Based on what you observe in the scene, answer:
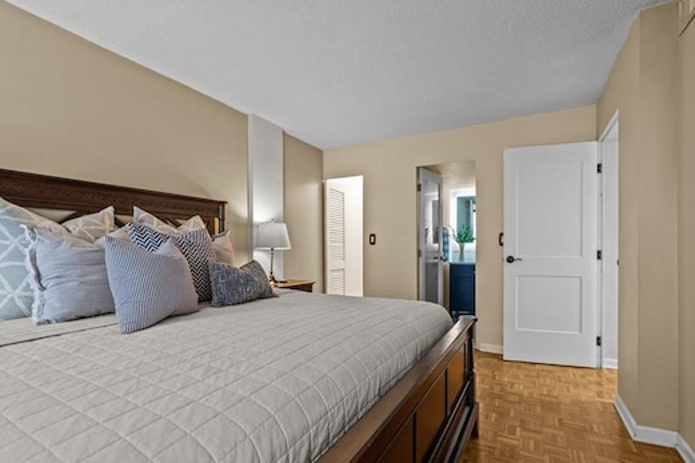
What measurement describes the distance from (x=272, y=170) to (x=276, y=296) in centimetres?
189

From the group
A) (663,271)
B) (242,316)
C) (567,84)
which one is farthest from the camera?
(567,84)

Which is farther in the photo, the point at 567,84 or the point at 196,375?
the point at 567,84

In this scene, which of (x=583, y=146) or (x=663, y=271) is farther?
(x=583, y=146)

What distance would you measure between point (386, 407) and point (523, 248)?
2.85 metres

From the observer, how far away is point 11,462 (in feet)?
1.70

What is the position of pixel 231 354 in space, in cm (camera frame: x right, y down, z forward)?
(-32, 35, 102)

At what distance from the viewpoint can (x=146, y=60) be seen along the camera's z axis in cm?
266

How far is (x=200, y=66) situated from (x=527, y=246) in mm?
3080

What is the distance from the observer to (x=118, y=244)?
1.49 metres

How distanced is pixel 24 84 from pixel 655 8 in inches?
138

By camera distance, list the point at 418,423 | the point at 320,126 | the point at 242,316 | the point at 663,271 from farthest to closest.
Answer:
1. the point at 320,126
2. the point at 663,271
3. the point at 242,316
4. the point at 418,423

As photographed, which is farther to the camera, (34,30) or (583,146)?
(583,146)

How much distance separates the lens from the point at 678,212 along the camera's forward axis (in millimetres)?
1848

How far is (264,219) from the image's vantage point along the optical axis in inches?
145

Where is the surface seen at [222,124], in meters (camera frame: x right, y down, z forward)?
(-1.10, -0.93, 3.34)

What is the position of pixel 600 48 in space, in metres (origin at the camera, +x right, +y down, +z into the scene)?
(1.69, -1.21, 2.41)

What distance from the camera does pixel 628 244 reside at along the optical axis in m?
2.16

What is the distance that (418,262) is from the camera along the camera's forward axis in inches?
164

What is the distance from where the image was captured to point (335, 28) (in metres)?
2.25

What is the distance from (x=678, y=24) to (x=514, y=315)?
238 centimetres

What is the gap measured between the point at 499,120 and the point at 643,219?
206 centimetres

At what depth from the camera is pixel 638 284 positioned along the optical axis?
1.96 meters
